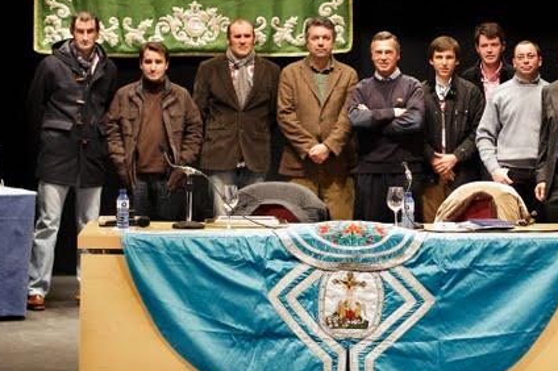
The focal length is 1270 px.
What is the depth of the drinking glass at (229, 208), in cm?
481.2
